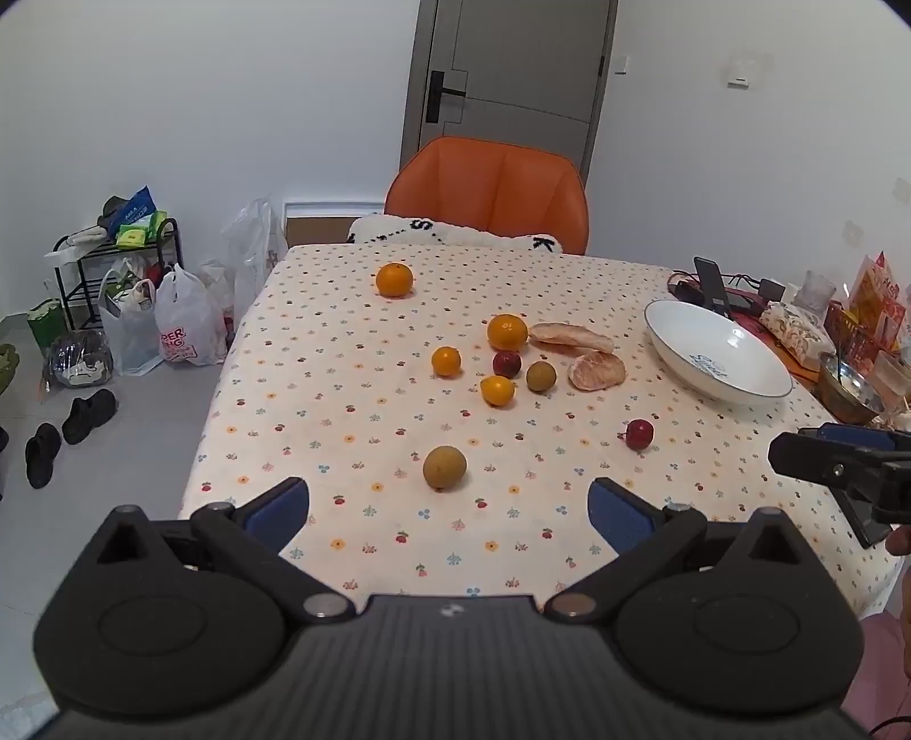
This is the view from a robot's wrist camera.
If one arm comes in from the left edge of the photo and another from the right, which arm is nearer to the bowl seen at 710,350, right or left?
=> right
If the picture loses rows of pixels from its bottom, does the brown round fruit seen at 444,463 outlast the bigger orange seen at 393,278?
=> no
